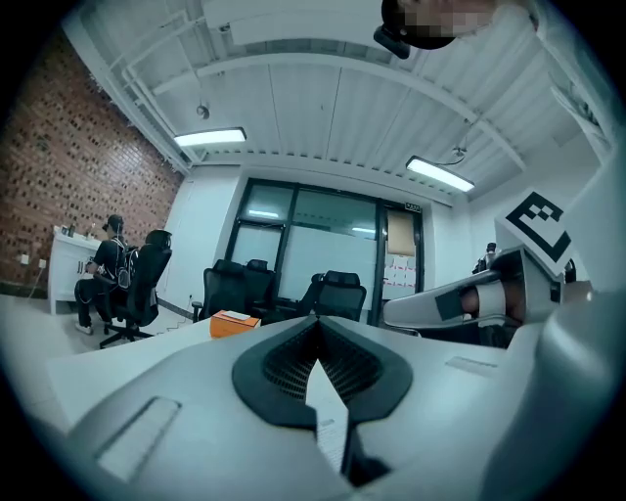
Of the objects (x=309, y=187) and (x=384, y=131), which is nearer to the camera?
(x=384, y=131)

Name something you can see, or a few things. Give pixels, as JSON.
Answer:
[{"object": "book", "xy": [328, 416]}]

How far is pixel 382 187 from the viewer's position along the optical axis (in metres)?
2.25

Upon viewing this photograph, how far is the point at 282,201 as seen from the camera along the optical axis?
2482 mm

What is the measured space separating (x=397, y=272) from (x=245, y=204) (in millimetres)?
2917

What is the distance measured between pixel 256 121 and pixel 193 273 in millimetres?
2358

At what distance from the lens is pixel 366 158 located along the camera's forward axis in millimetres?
2005

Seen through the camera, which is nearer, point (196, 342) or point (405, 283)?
point (196, 342)

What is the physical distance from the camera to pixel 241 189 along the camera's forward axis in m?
2.30

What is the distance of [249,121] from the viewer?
1.55 meters

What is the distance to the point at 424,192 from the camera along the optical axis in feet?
7.21

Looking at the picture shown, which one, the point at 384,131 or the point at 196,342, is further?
the point at 384,131

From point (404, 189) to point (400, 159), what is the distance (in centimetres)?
53.4

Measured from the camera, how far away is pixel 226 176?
2.17 m

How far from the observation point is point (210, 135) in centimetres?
131.6

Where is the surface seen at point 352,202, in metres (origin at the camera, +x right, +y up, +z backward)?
(0.683, 0.793, -2.555)

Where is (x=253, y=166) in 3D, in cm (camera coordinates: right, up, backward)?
(-101.2, 131.2, -216.4)

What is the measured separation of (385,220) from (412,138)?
1416mm
